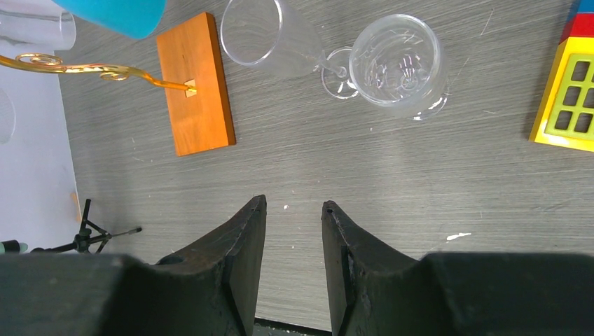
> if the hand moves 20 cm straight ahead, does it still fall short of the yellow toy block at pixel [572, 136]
no
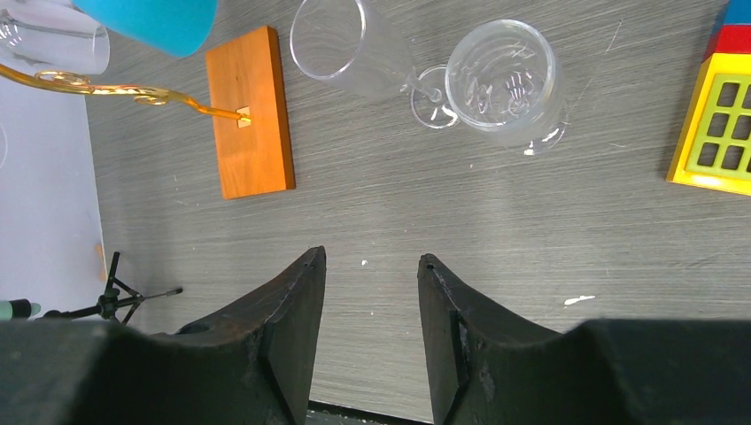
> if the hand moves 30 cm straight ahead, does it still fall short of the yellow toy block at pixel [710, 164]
no
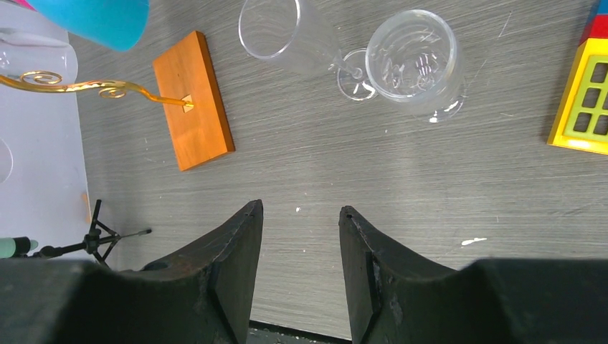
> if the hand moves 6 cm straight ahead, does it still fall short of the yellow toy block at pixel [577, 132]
yes
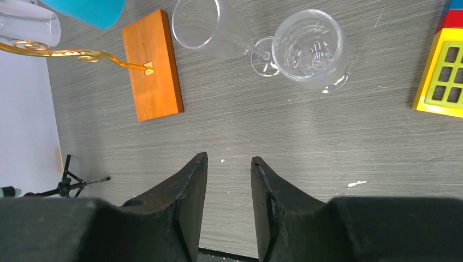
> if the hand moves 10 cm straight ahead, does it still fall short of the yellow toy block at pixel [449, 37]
yes
